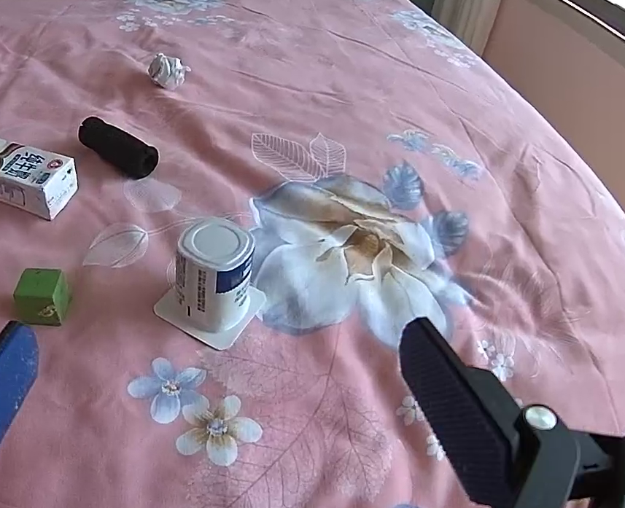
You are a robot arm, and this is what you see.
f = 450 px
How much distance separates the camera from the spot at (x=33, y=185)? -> 31.3 centimeters
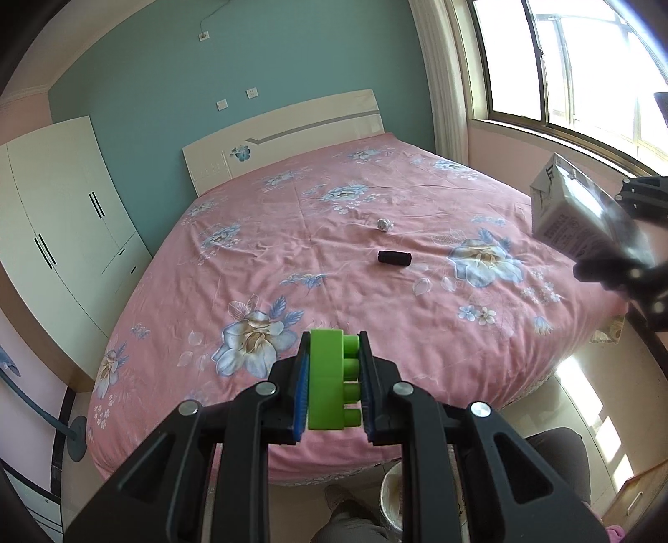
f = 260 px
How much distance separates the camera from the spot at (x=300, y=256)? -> 80.2 centimeters
